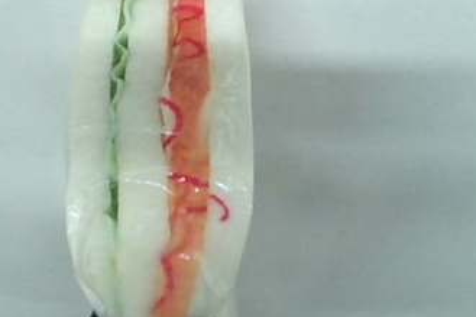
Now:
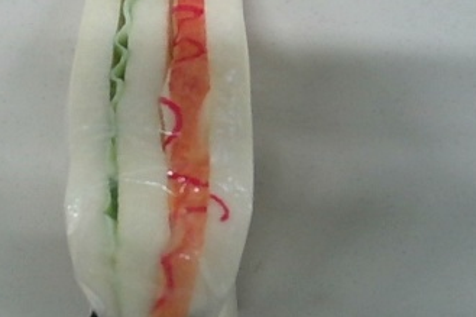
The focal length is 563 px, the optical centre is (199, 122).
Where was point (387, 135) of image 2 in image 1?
[441, 122]
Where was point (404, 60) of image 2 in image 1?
[453, 62]
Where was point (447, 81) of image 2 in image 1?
out of view
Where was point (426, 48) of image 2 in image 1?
[469, 52]
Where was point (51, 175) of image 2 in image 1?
hidden
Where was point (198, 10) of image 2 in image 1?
moved
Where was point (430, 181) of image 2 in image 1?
out of view
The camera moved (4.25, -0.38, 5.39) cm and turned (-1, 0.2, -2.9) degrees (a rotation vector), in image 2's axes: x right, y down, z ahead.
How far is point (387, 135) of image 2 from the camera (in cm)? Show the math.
In image 1: (441, 122)
Lens distortion: small
Without the rotation = (441, 122) rotated by (1, -0.2, 2.9) degrees = (439, 124)
Disparity in x = 439 − 387 = 52 px
Pixels from centre = 439 − 199 = 240 px
Depth = (focal length × move right − pixels from centre × move ahead) ÷ disparity = (563 × 4.25 − 240 × 5.39) ÷ 52 = (2392.75 − 1293.6) ÷ 52 = 1099.15 ÷ 52 = 21.1 cm
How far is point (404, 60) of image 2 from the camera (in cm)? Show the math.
In image 1: (453, 62)
Lens distortion: small
Without the rotation = (453, 62) rotated by (1, -0.2, 2.9) degrees = (454, 65)
Disparity in x = 454 − 404 = 50 px
Pixels from centre = 454 − 199 = 255 px
Depth = (focal length × move right − pixels from centre × move ahead) ÷ disparity = (563 × 4.25 − 255 × 5.39) ÷ 50 = (2392.75 − 1374.45) ÷ 50 = 1018.3 ÷ 50 = 20.4 cm
